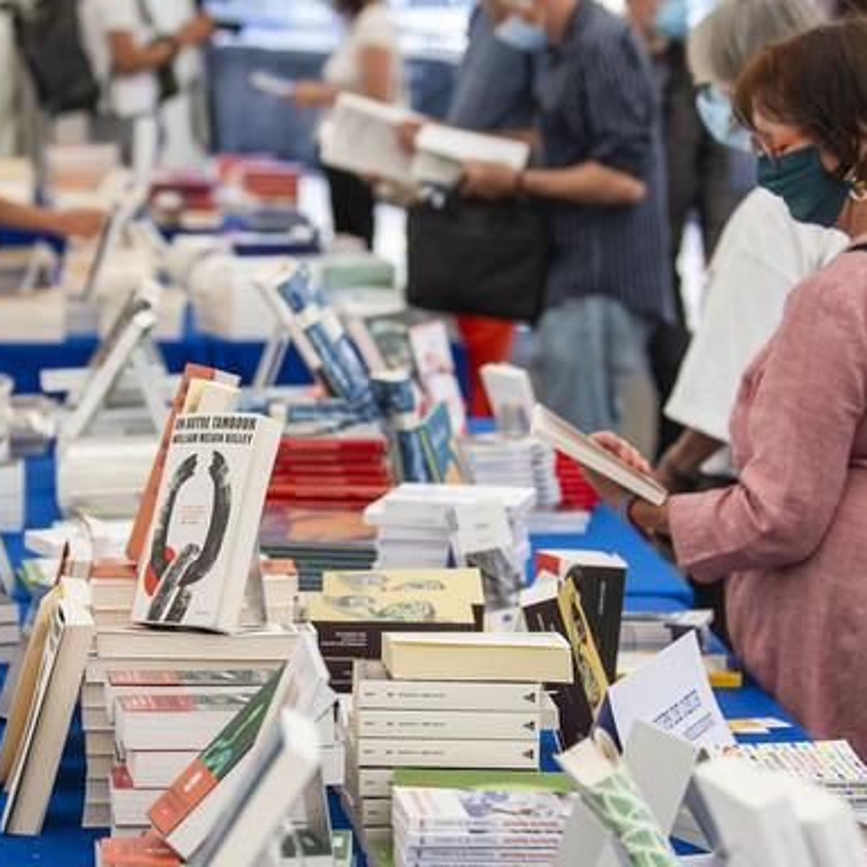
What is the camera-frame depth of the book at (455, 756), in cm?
241.6
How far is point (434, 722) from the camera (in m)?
2.418
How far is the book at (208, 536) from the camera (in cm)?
243.2
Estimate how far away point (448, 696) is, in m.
2.416
